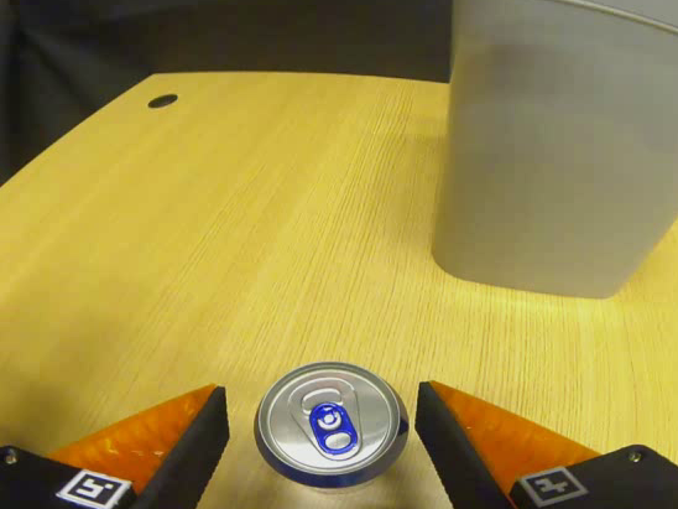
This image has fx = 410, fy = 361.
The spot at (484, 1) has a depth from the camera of 14.3 centimetres.
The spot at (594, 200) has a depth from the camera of 20.7 centimetres.
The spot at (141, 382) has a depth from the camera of 24.5 centimetres.
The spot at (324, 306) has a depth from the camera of 28.9 centimetres.
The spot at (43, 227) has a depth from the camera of 35.6 centimetres.
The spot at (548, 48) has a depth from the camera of 14.5 centimetres.
